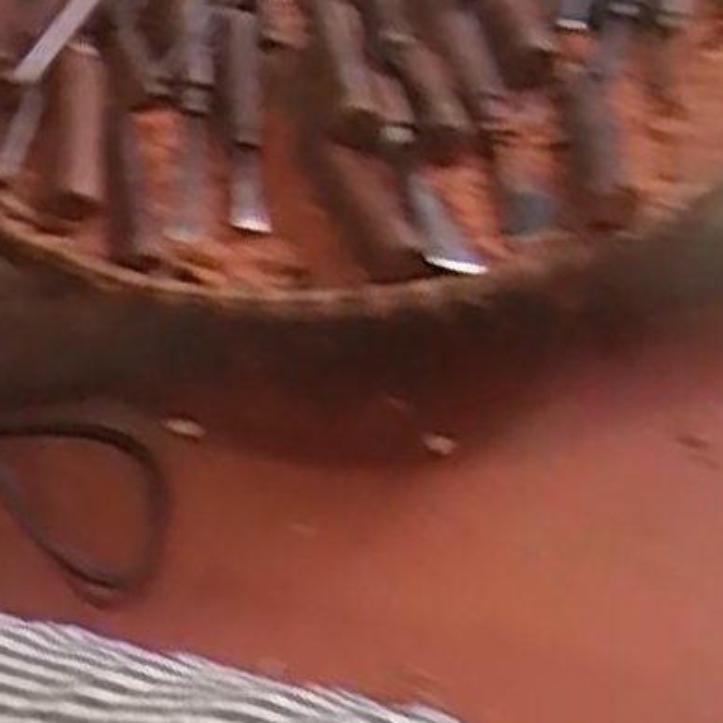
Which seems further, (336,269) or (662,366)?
(662,366)

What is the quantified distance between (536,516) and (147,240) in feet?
0.771

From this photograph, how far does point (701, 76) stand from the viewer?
667 mm

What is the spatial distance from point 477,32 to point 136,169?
7.66 inches

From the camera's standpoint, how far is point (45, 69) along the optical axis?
2.177 feet

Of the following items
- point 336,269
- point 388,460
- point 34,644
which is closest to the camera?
point 34,644

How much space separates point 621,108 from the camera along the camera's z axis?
26.03 inches

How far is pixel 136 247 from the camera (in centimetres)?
60.8

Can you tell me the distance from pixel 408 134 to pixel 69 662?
331 mm

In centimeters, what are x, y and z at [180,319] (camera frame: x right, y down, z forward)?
(-9.4, -2.2, 67.3)

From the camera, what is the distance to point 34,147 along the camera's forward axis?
64.4cm

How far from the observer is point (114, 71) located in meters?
0.677

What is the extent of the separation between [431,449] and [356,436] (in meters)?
0.038

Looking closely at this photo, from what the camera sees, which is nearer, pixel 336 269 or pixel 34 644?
pixel 34 644

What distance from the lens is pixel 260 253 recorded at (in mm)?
610

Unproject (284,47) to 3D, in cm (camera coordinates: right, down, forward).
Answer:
(-4.2, -17.3, 70.6)

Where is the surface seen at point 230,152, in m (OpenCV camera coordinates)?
(-0.066, -0.105, 0.650)

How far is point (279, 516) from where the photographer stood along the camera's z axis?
666 mm

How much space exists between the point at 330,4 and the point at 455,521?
279 millimetres

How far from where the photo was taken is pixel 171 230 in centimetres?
62.1

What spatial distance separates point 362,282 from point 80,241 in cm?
13.7

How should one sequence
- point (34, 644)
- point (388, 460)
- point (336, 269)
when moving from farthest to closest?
point (388, 460) > point (336, 269) > point (34, 644)
